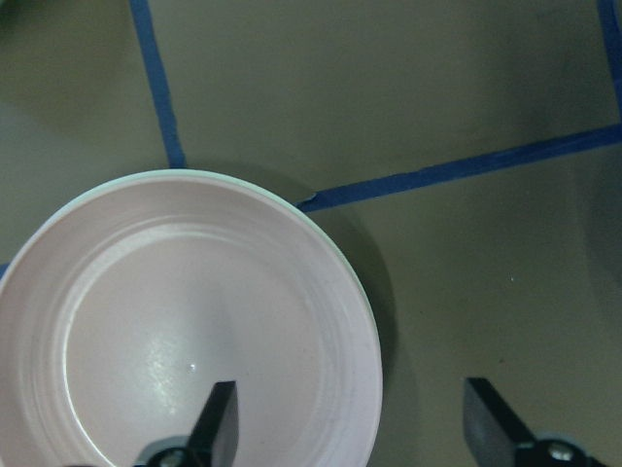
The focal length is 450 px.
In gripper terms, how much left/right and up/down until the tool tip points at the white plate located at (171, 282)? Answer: Shift 96 mm left and 19 mm up.
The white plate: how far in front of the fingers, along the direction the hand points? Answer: Close to 105 mm.
